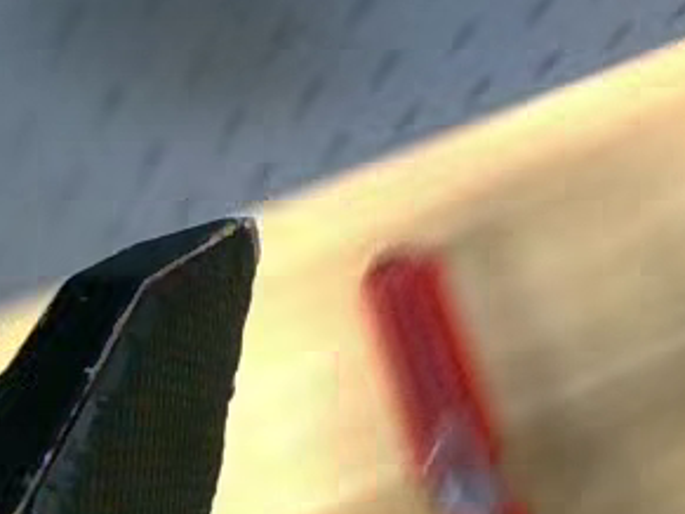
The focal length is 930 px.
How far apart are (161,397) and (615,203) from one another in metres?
0.216

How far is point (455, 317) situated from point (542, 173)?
0.063 m

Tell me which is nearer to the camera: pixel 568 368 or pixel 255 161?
pixel 568 368

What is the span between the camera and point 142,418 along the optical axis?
7.7 centimetres

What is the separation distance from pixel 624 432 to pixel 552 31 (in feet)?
0.403

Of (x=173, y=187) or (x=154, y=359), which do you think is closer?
(x=154, y=359)

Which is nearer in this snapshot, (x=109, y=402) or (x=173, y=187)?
(x=109, y=402)

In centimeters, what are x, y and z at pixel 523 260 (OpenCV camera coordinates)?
(5.3, 0.1, 27.0)

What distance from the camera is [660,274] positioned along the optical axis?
25.4 cm

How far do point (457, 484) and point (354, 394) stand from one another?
1.73 inches

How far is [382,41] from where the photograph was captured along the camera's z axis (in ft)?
0.858

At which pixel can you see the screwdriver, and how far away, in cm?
[434, 385], 24.0 cm

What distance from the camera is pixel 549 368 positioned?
0.248m

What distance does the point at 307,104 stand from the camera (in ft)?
0.899

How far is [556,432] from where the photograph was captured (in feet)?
0.779

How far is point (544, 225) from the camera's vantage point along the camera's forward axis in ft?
0.903

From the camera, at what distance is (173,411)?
8.3 centimetres

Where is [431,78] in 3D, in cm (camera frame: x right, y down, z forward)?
(2.7, -5.5, 28.1)
